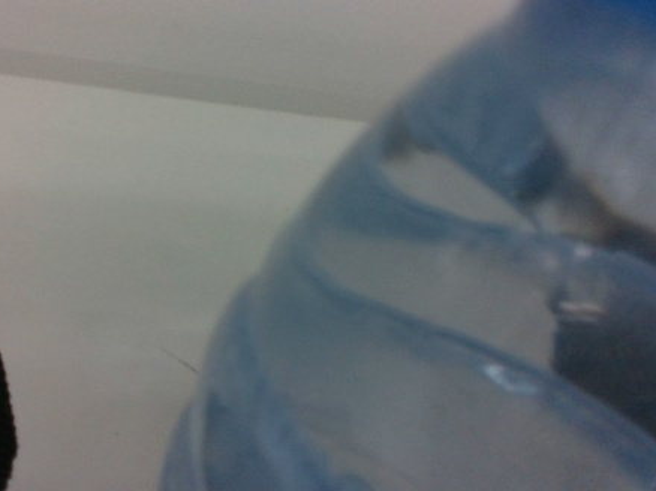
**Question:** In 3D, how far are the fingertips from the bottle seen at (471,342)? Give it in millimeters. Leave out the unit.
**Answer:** 105

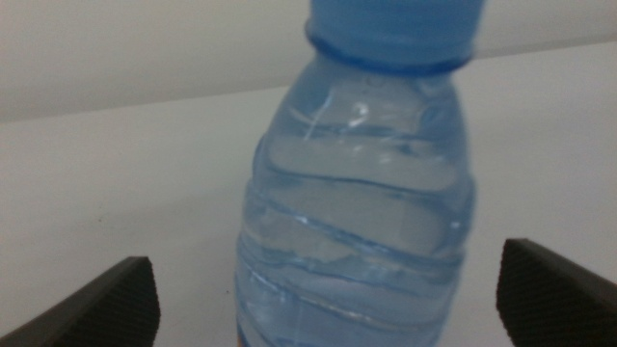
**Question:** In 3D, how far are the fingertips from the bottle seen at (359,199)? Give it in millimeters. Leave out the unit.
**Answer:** 146

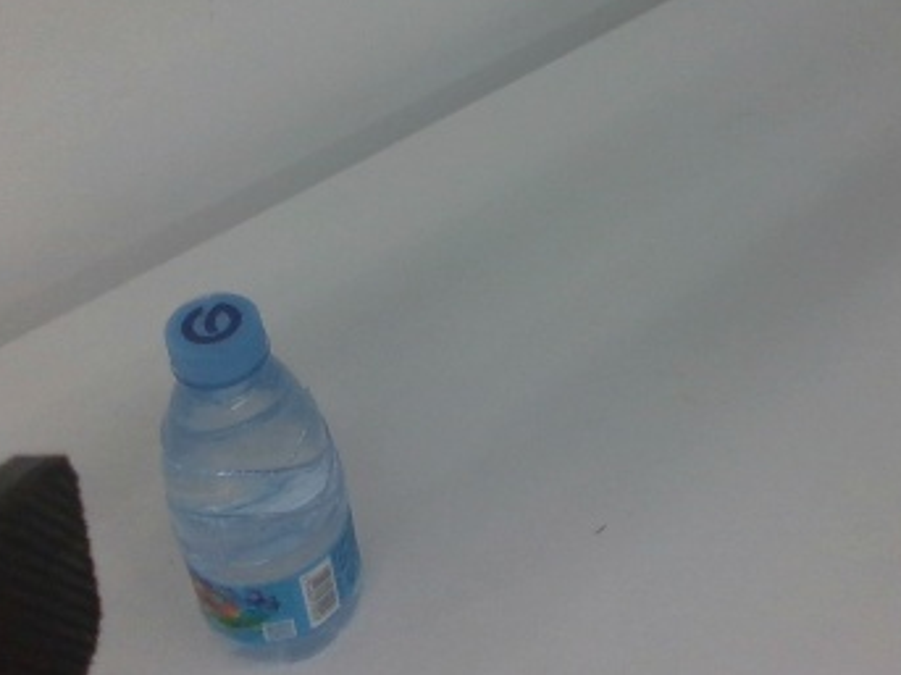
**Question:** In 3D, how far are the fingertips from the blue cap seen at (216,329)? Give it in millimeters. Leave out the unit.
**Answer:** 290

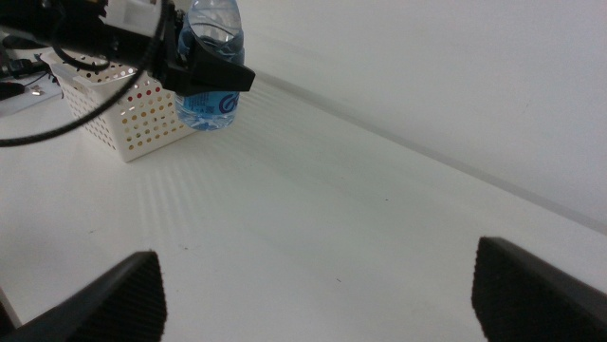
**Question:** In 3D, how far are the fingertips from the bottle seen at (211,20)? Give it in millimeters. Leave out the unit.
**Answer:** 303

